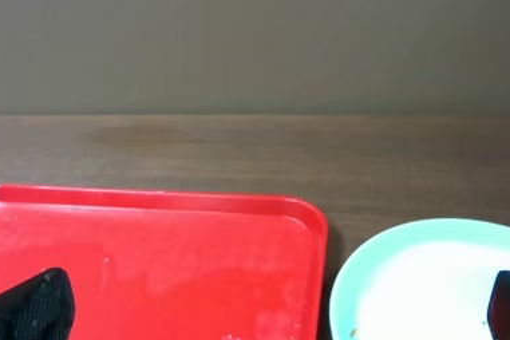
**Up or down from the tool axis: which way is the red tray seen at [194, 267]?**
down

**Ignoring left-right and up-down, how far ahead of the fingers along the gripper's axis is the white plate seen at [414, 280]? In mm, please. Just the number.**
179

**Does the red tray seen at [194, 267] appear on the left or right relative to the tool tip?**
left

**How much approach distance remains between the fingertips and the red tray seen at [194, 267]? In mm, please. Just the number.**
207

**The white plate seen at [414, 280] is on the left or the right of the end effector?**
right

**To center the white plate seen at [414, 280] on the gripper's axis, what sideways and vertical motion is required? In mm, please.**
right: 99, down: 167

